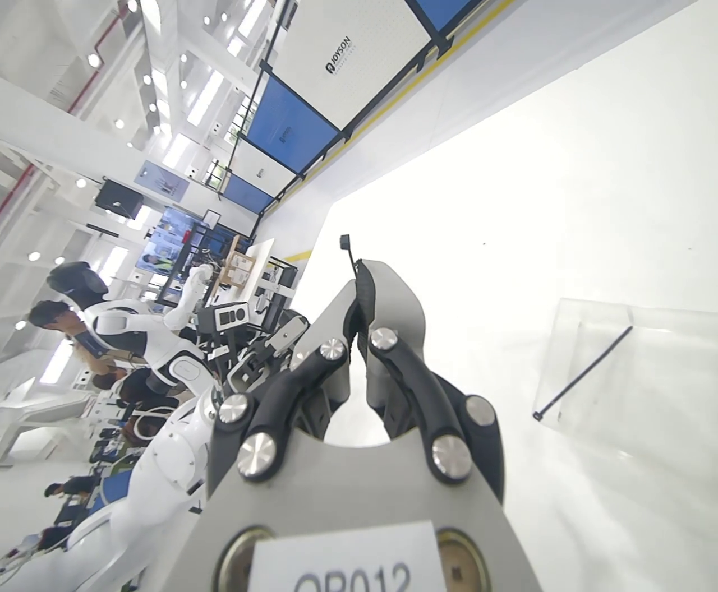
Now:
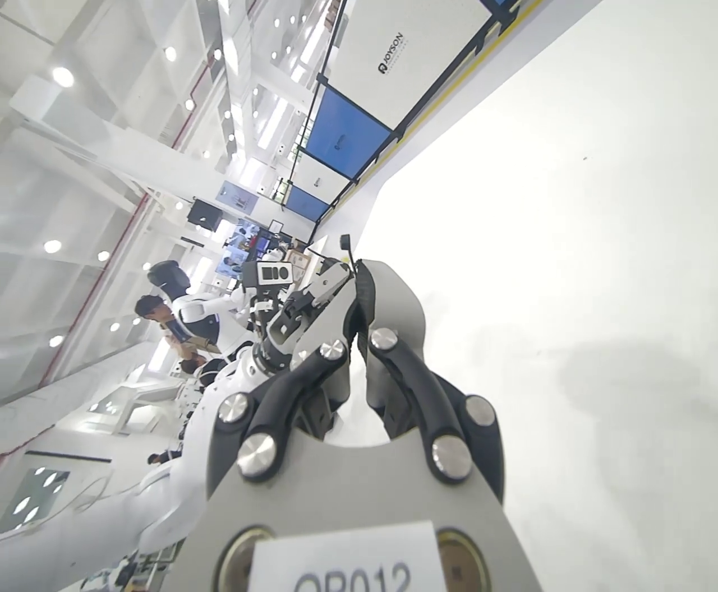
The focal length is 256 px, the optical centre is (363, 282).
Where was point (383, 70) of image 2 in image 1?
[331, 70]
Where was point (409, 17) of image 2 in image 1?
[357, 22]
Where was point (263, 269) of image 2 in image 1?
[221, 315]
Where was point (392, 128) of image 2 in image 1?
[340, 128]
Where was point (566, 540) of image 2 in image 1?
hidden
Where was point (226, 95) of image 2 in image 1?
[145, 56]
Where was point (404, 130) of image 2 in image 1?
[351, 132]
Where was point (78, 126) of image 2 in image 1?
out of view
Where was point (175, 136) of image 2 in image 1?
[74, 97]
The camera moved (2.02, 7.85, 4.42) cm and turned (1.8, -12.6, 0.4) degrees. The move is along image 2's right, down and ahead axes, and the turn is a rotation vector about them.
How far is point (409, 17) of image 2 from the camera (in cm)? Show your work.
Match in image 1: (357, 22)
Lens distortion: small
Without the rotation = (357, 22) rotated by (-1.8, 12.6, -0.4) degrees = (411, 33)
Parallax in y = 33 - 17 = 16 px
Pixels from centre = 33 - 282 = -249 px
Depth = (focal length · move down - pixels from centre · move ahead) / parallax = (256 · 7.85 - (-249) · 4.42) / 16 = (2009.6 - (-1100.58)) / 16 = 3110.18 / 16 = 194.4 cm
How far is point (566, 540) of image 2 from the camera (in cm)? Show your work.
Match in image 1: hidden, so can't triangulate
Depth by eye ≈ 14.3 cm
